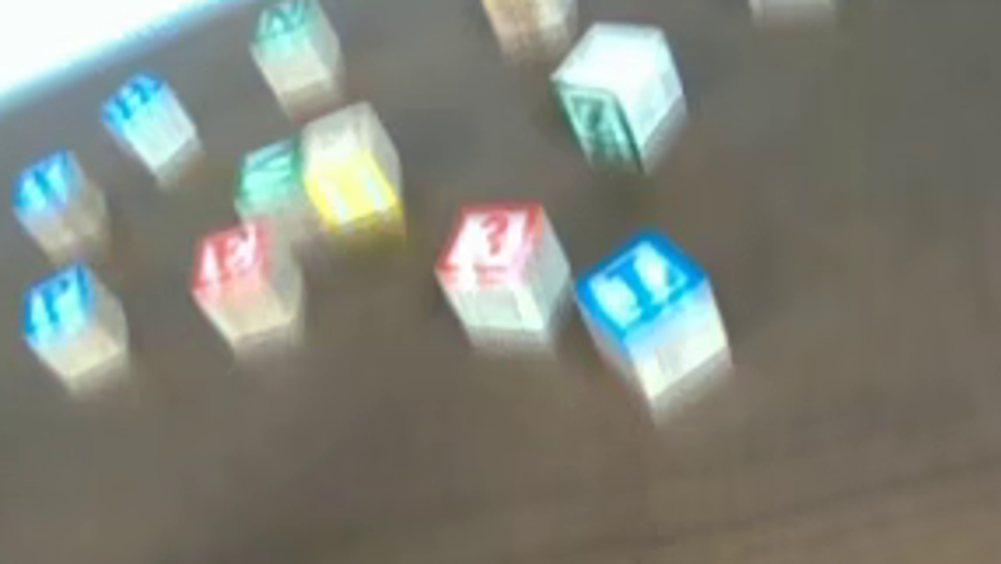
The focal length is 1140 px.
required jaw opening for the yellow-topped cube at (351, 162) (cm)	3.7
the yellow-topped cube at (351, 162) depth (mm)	440
